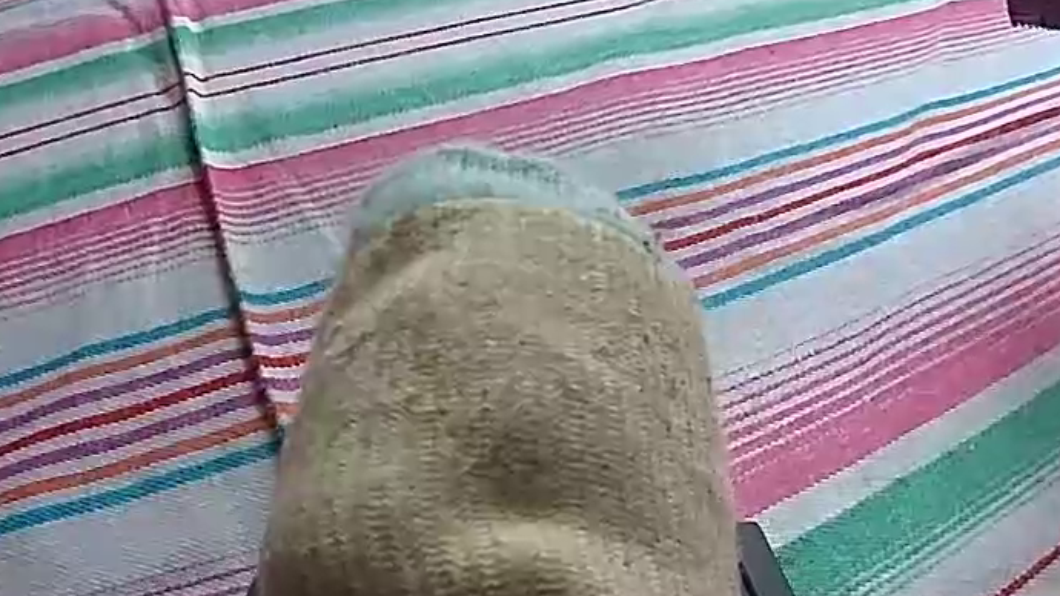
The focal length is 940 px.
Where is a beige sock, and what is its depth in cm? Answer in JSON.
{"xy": [500, 586], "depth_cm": 7.5}
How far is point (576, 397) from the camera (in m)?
0.090
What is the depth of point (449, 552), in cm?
7.8
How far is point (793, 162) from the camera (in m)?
0.195
